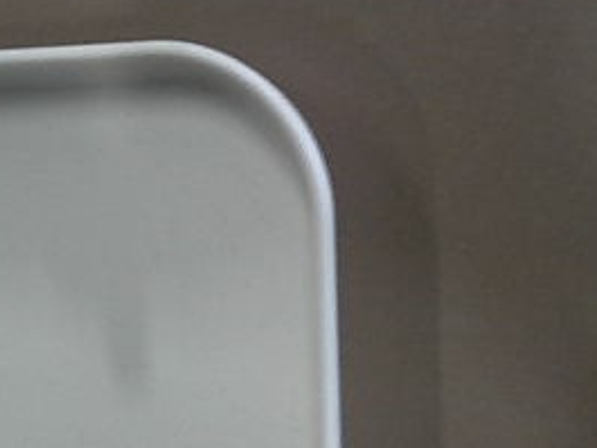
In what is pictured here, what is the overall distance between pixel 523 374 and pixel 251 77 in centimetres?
7.9

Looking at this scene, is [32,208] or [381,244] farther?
[32,208]

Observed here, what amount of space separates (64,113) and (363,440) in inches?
3.66

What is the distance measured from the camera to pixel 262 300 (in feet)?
0.708

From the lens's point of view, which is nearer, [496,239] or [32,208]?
[496,239]

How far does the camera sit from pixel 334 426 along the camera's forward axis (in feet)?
0.701

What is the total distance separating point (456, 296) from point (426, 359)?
0.014 m

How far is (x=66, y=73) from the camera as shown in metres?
0.222

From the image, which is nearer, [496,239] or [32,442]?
[496,239]

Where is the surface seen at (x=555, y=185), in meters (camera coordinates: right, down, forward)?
(0.048, -0.007, 0.196)

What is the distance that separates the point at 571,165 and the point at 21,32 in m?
0.121

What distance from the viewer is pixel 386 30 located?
7.95 inches

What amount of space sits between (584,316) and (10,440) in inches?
5.04

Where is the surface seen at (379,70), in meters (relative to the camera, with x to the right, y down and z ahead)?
(0.016, -0.030, 0.203)

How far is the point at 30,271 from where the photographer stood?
0.232 meters

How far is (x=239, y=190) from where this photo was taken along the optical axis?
21.4 cm

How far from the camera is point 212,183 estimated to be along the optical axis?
0.216 meters

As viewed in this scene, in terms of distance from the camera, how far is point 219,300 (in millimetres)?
219

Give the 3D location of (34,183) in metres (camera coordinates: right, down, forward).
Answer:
(-0.058, -0.009, 0.229)

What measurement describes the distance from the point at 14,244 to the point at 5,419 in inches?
1.55

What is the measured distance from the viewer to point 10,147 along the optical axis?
9.02 inches
